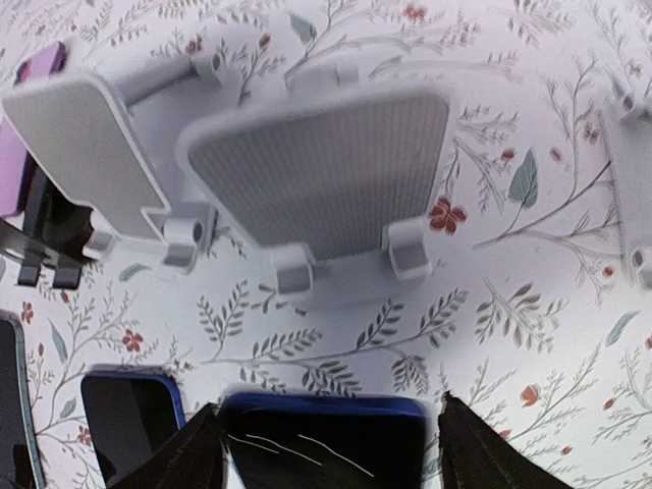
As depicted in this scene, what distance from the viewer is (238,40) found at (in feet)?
0.600

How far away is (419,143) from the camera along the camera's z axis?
0.263 feet

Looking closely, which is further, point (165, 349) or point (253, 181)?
point (165, 349)

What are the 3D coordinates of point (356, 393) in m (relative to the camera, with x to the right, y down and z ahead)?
(0.014, 0.072, 0.156)

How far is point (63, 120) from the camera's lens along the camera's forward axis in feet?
0.293

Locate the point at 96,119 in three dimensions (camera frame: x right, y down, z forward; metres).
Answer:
(-0.073, -0.039, 0.088)

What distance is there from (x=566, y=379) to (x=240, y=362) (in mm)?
172

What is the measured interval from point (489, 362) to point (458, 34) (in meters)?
0.183

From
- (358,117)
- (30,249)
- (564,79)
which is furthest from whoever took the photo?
(564,79)

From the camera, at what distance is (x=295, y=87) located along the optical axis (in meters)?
0.175

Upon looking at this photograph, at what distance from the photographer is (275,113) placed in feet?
0.214

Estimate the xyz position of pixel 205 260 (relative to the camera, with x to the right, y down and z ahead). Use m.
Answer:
(-0.062, 0.009, 0.170)

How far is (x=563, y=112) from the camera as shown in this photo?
159 millimetres

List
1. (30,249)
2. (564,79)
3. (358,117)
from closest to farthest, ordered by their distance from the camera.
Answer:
1. (358,117)
2. (30,249)
3. (564,79)

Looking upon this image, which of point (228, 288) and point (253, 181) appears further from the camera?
point (228, 288)

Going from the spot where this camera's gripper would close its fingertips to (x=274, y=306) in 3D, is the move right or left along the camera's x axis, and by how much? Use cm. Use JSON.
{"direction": "left", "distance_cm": 2.7}

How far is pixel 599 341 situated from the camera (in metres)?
0.145

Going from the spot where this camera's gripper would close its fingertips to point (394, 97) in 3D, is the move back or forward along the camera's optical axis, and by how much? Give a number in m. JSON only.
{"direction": "back", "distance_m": 0.029}

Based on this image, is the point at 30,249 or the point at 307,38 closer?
the point at 30,249

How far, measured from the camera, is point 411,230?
0.478 ft

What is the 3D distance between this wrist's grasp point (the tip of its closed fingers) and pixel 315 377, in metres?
0.066

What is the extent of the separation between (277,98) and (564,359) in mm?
208

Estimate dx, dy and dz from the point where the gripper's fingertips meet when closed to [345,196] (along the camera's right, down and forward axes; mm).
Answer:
(4, -66, 6)

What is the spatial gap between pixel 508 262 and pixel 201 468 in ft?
0.508

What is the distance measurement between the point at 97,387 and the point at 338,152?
0.194 meters

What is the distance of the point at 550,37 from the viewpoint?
165 mm
